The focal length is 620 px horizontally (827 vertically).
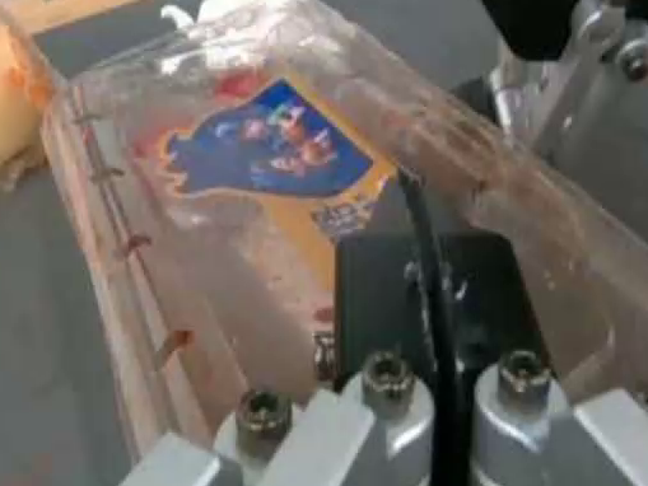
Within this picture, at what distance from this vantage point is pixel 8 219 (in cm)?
23.3

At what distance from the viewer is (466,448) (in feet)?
0.333

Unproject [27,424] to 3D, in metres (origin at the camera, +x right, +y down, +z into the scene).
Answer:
(-0.077, 0.036, 0.166)

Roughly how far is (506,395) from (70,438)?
116 mm

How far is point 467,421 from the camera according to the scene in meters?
0.100

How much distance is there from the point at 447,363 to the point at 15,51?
21.6 cm

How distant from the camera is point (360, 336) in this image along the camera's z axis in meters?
0.107

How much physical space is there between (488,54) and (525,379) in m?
0.217

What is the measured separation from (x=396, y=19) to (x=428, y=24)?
18 mm

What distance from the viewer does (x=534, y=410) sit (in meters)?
0.092

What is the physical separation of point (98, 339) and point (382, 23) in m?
0.203

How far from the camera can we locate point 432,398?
0.330 ft

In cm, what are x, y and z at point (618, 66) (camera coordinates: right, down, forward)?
(7.0, -3.1, 14.2)

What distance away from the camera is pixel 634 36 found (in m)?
0.138

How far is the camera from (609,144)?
22.7cm

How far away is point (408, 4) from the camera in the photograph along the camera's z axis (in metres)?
0.344

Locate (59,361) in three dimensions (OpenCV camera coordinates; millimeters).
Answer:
(-75, 25, 181)

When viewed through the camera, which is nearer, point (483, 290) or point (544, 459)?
point (544, 459)
